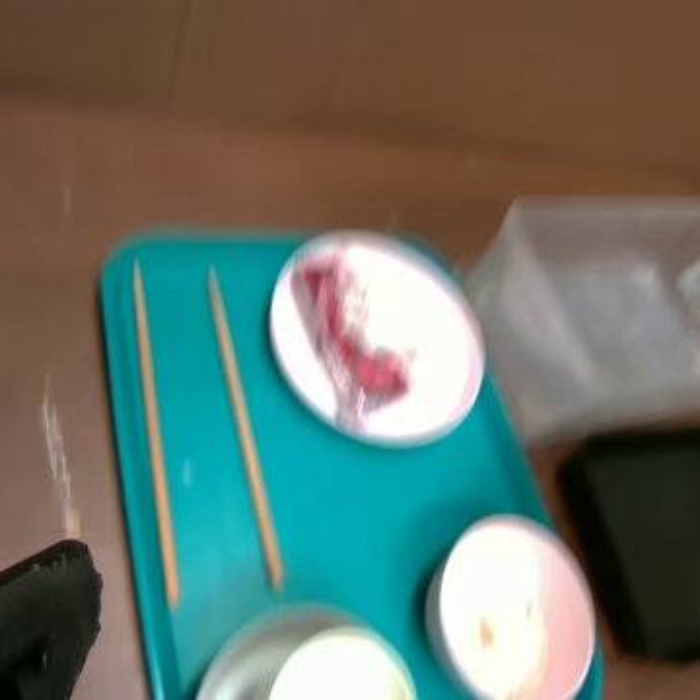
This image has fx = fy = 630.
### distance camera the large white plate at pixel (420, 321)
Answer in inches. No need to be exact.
22

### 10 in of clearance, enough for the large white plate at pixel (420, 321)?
Yes.

